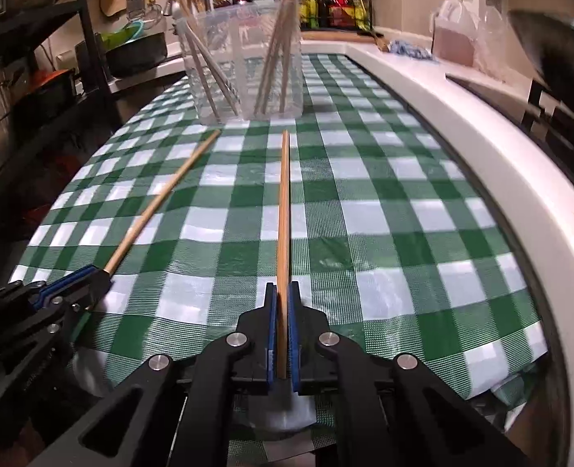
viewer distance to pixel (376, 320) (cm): 12.2
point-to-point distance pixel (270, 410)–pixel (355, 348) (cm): 5.6
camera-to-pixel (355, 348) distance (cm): 7.4
